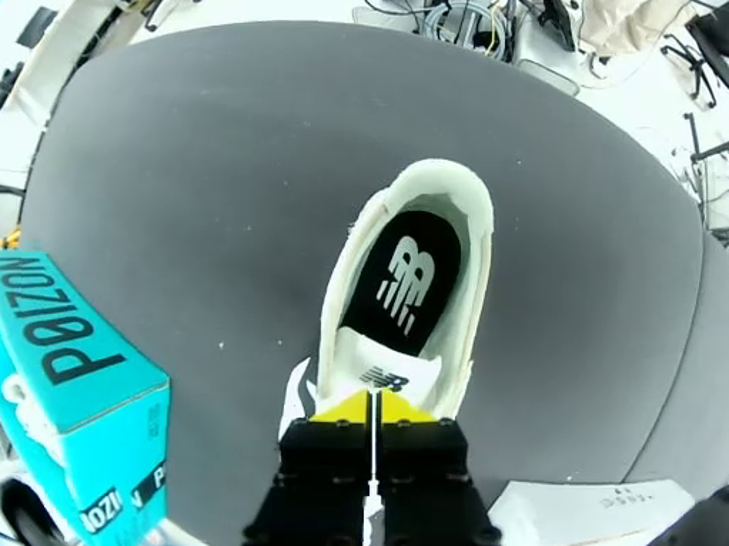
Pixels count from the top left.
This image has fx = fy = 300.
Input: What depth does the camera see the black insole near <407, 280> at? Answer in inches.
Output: ~7.3in
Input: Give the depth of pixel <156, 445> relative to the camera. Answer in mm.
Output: ~232mm
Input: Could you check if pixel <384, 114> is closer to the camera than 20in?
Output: yep
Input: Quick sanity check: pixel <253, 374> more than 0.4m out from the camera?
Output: nope
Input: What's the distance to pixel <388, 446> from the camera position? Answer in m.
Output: ~0.074m
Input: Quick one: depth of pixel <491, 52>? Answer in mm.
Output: ~746mm
